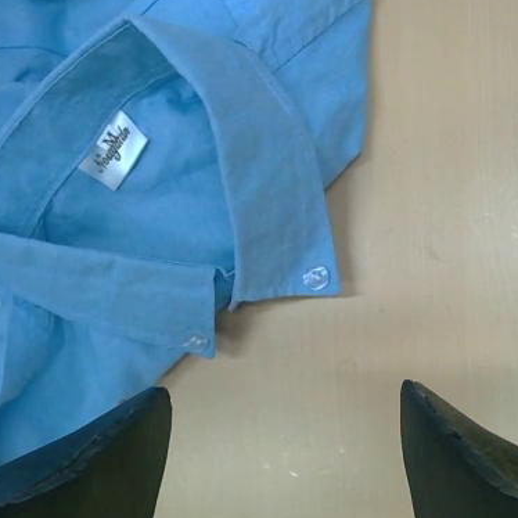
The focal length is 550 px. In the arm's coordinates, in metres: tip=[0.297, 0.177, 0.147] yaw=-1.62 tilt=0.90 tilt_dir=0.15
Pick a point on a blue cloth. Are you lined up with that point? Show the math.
Blue cloth: pixel (31, 292)
Going straight down, the gripper lands at: (353, 369)
Offset right in the image ≈ -0.138 m
Offset up in the image ≈ 0.038 m
Image right, in the arm's axes = (cos(yaw), sin(yaw)) = (cos(-1.62), sin(-1.62)) = (-0.049, -0.999)
Image up, in the arm's axes = (-sin(yaw), cos(yaw)) = (0.999, -0.049)
Move = offset right × image right + offset up × image up = -0.138 × (-0.049, -0.999) + 0.038 × (0.999, -0.049) = (0.045, 0.136) m
New position = tip + move = (0.297, 0.177) + (0.045, 0.136) = (0.342, 0.313) m
Distance to move = √(0.045² + 0.136²) = 0.143 m
Lined up (within 0.02 m)? 0.143 ≥ 0.02, so no
